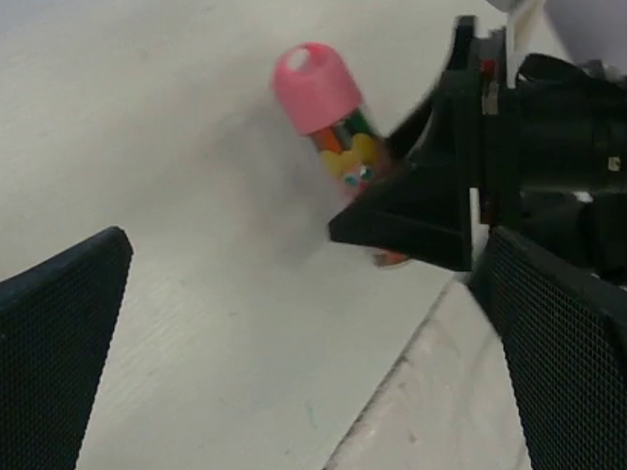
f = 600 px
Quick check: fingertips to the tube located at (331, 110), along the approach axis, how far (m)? Around 0.156 m
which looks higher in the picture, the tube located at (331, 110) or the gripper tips The tube located at (331, 110)
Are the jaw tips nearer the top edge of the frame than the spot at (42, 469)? Yes
